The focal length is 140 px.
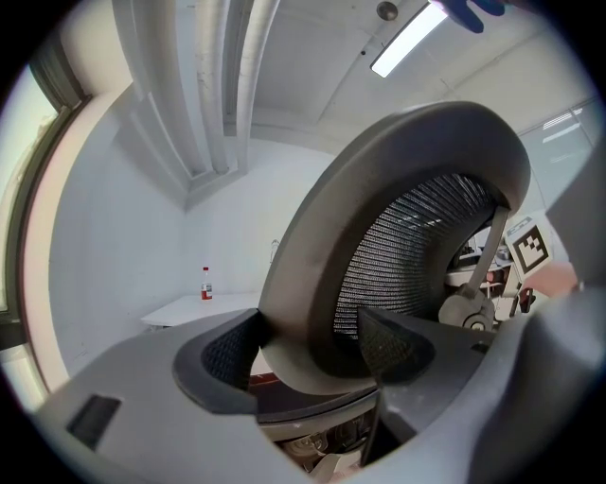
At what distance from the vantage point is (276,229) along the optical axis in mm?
1314

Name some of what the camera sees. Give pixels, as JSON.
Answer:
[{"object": "ceiling lamp", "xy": [409, 39]}]

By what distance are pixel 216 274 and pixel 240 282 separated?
209 mm

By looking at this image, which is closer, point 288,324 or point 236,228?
point 288,324

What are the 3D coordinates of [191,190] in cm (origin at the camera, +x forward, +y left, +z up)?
(108.9, 106.8, 47.1)

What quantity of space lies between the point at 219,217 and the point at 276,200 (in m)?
0.556

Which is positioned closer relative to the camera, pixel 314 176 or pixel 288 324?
pixel 288 324

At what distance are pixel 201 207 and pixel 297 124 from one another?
1858 millimetres

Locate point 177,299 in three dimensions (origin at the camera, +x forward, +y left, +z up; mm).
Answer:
(796, 943, -433)

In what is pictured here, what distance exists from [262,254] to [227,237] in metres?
0.342

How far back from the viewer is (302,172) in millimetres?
1538

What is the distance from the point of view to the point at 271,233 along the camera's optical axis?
4.236 feet

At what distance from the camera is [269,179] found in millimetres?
1383

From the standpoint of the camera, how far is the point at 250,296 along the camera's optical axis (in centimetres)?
99.3

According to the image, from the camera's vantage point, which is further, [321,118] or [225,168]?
[321,118]

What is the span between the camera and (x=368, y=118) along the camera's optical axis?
2011 millimetres

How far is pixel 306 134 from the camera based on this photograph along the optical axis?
6.175ft

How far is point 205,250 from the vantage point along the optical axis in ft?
3.481
